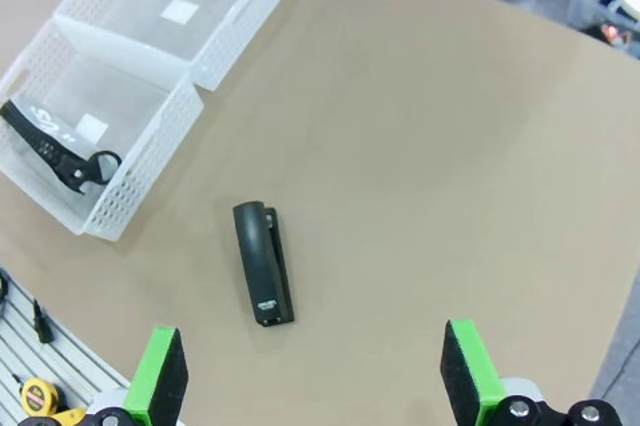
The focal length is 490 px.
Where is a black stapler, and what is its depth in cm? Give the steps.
Pixel: (262, 263)
Edge pixels: (253, 202), (274, 324)
Size in pixels = sqrt((274 - 253)^2 + (324 - 202)^2) = 124 px
Actual size: about 11.6 cm
Distance = focal length * actual size / size in pixels = 490 * 11.6 / 124 = 45.8 cm
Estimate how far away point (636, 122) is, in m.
0.450
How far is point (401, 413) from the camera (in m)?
0.407
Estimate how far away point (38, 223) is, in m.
0.565
